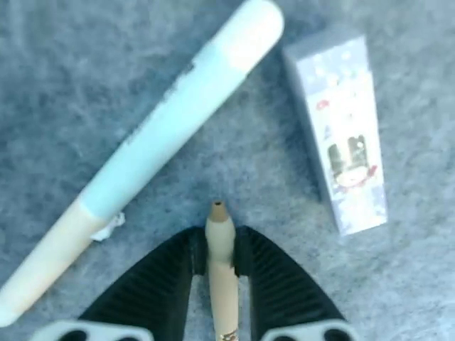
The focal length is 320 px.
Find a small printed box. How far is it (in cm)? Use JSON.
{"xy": [342, 135], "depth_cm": 8.2}
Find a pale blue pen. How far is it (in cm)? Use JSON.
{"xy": [163, 120], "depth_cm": 8.1}
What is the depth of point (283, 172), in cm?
10.5
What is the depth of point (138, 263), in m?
0.099
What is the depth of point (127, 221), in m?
0.108
